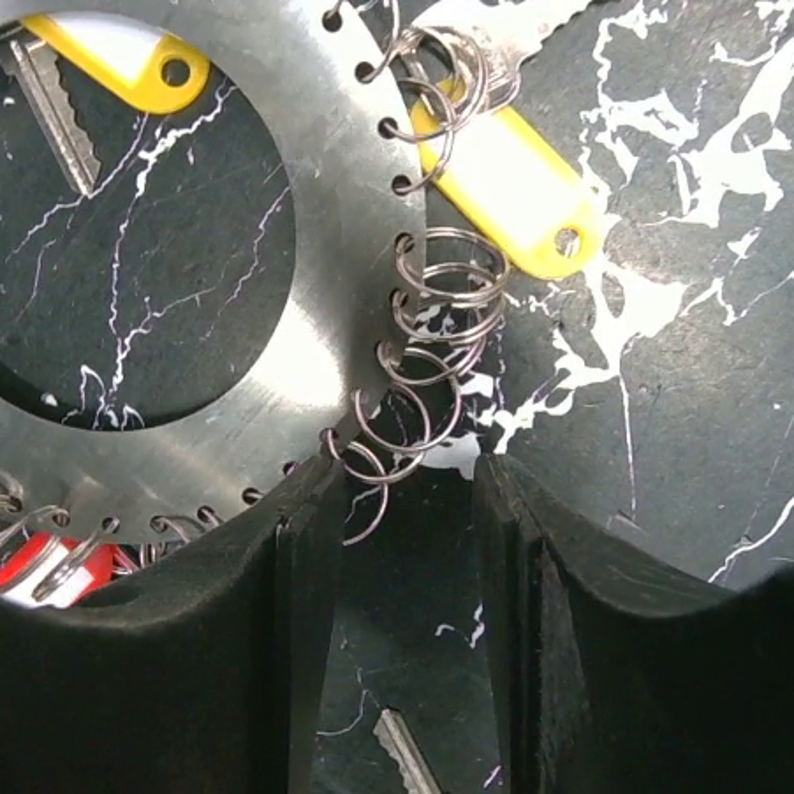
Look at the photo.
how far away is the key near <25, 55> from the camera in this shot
Roughly 5.7in.

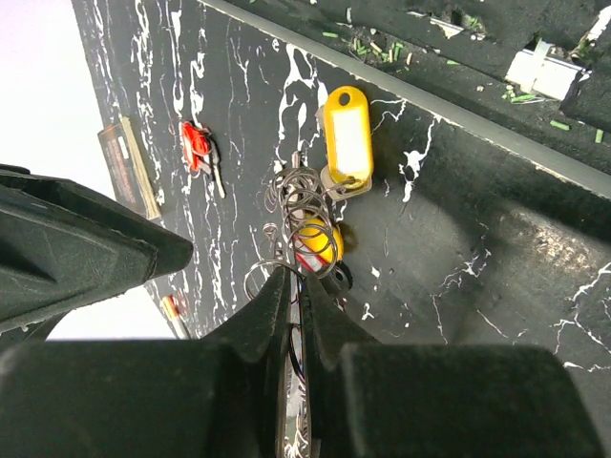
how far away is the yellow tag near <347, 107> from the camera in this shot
Roughly 6.8in.

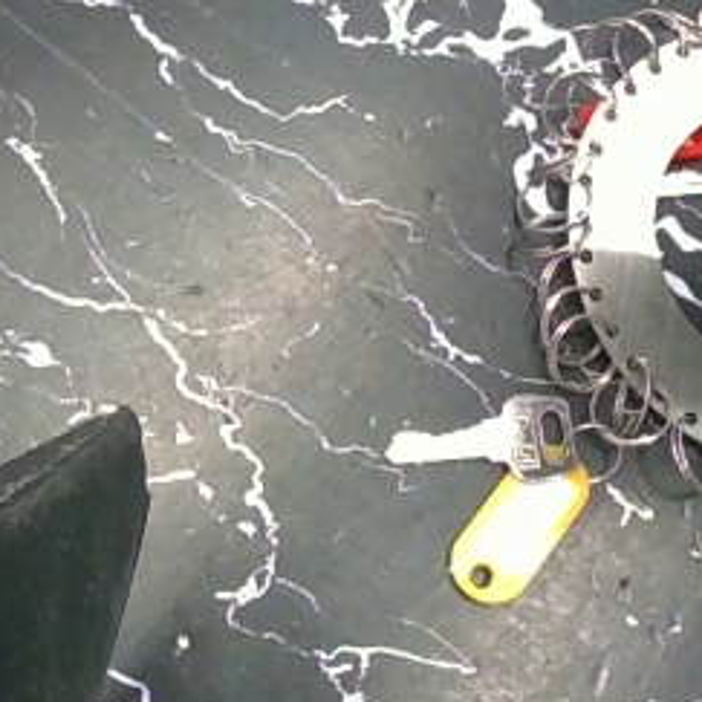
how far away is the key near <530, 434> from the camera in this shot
Roughly 12.4in.

